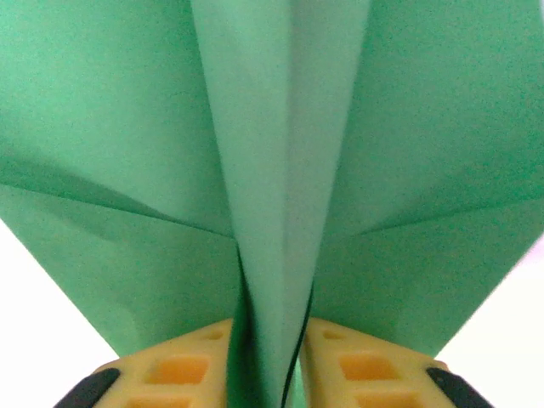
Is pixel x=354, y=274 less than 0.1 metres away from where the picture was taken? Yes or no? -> Yes
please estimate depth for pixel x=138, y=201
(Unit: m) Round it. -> 0.08 metres
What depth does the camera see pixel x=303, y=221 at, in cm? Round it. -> 7 centimetres
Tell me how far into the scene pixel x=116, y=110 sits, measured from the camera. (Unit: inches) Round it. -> 3 inches
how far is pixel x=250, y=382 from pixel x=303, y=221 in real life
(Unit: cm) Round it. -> 5 centimetres
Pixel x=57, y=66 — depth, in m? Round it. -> 0.07 metres
